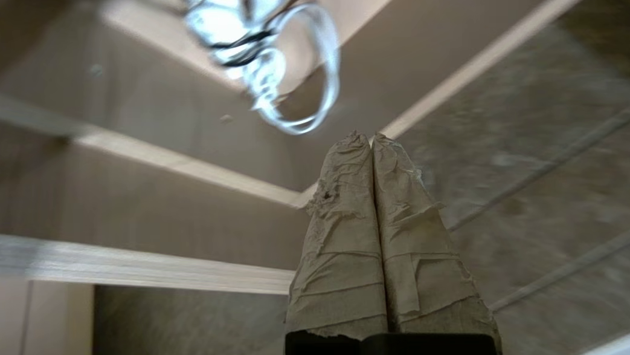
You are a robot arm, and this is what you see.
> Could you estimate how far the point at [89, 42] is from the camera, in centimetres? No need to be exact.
30 centimetres.
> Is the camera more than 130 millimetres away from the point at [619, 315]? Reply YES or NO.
YES.
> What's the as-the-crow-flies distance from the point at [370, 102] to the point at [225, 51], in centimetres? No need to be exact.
14 centimetres.
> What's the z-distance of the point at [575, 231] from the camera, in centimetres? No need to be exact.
33 centimetres.
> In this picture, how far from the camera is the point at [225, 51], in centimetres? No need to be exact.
35 centimetres.
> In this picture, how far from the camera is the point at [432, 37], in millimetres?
347 millimetres.
